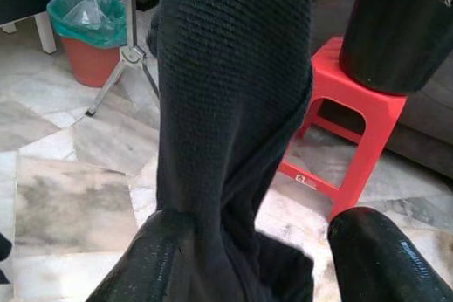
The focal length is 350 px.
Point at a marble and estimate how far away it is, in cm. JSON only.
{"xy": [73, 204], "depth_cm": 101.4}
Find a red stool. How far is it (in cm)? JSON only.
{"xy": [380, 110], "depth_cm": 89.0}
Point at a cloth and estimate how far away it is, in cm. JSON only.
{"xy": [235, 67], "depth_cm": 7.5}
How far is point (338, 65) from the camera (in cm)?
92.9
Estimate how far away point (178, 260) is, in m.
0.071
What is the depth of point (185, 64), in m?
0.075
